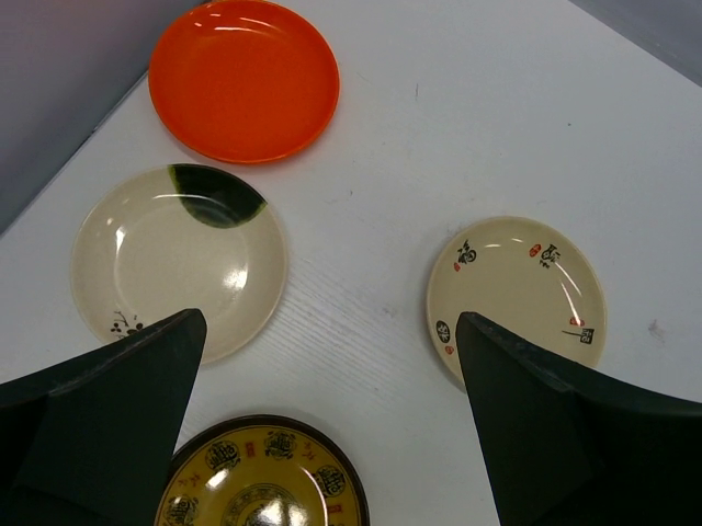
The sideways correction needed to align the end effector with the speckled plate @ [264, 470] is 0.051 metres to the left.
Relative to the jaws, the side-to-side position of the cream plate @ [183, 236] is 0.119 metres to the left.
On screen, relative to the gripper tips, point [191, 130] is higher.
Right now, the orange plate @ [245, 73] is 0.287 metres from the gripper tips.
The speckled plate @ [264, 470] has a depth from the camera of 0.296 metres.
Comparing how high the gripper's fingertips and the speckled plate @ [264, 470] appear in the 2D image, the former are higher.
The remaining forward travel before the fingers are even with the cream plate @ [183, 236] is 0.143 metres.
